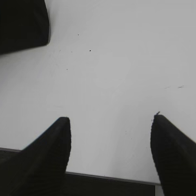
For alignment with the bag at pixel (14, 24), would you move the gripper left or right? The bag at pixel (14, 24)? left.
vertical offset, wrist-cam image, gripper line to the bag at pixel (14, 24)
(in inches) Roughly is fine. Should be 1 in up.
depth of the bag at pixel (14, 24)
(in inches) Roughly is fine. That's 17 in.
